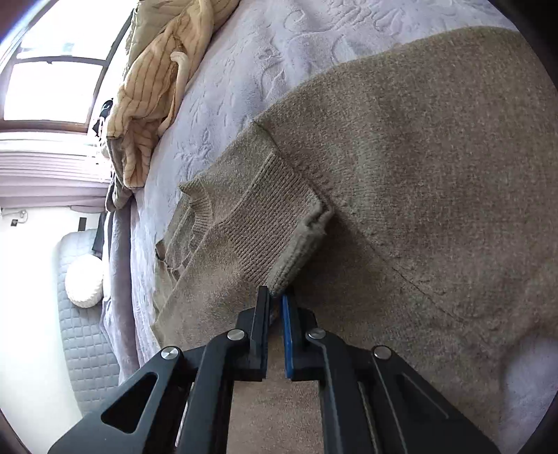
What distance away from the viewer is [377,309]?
0.08 metres

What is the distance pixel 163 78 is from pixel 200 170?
9.94 inches

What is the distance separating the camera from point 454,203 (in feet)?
0.19

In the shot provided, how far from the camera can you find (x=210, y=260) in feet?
0.56

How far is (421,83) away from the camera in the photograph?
2.26 inches

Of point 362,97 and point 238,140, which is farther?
point 238,140

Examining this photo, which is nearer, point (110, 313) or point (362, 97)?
point (362, 97)

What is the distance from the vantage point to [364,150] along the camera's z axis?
0.08m

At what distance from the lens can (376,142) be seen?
7.9 centimetres

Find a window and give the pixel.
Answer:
(45, 87)

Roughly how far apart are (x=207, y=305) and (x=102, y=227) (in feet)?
4.96

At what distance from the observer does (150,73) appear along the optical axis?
0.24 metres

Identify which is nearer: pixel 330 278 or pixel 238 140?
pixel 330 278

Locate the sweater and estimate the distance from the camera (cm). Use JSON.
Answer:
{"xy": [419, 157], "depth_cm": 6.6}

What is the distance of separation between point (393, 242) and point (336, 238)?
29 millimetres

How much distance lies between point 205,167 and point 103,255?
1.33 meters

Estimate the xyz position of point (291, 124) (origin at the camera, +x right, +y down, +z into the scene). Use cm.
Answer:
(1.1, -6.8, 11.6)

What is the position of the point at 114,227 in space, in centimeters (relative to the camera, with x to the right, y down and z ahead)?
(-49.4, -3.1, 53.3)

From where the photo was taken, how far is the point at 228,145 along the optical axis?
0.16 m
